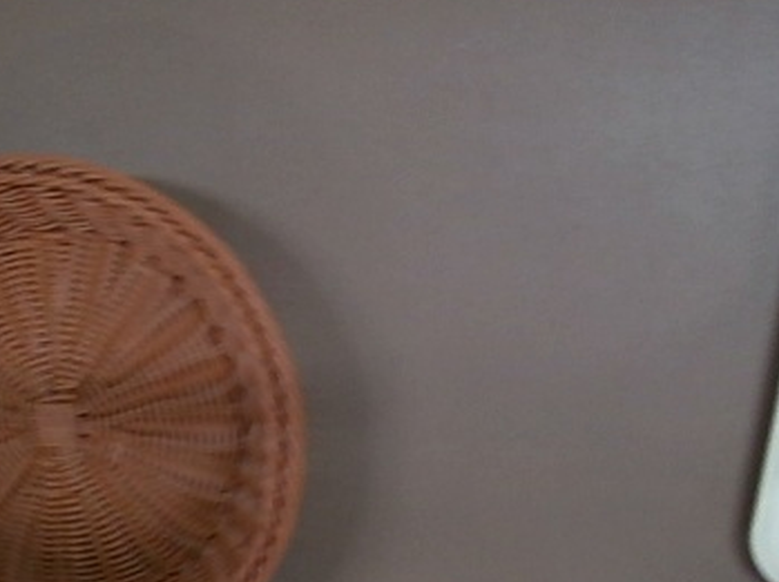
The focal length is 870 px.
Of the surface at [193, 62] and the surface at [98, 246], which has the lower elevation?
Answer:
The surface at [193, 62]
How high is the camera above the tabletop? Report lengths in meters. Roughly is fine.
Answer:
0.48 m
